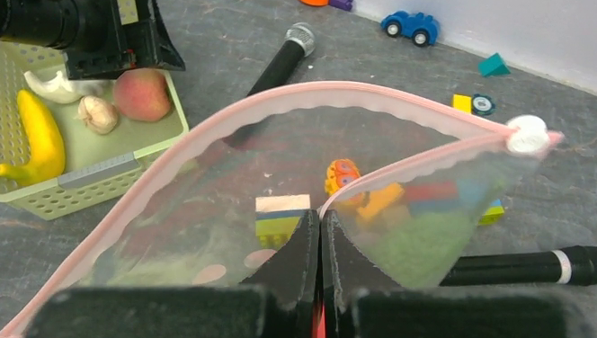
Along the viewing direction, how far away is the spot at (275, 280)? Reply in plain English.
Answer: It's roughly 8.1 cm from the lens.
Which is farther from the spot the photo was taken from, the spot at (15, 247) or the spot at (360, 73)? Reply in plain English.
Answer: The spot at (360, 73), I'd say.
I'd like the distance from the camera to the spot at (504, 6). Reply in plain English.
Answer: 56.8 cm or so.
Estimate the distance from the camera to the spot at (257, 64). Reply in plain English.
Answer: Looks like 61.9 cm.
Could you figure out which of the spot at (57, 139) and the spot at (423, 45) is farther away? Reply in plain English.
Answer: The spot at (423, 45).
